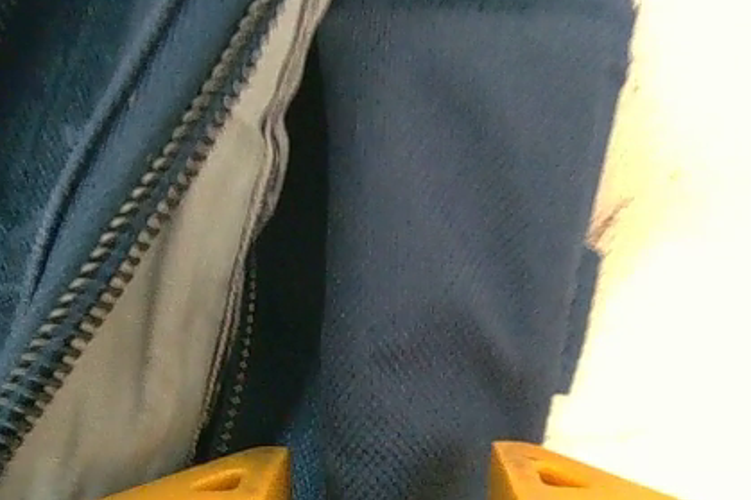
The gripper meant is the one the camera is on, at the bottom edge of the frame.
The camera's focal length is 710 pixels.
How far the fingers are from the backpack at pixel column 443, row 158? (in centimeters) No need to be exact. Answer in a sentence.

The distance from the fingertips to the backpack is 5 cm.

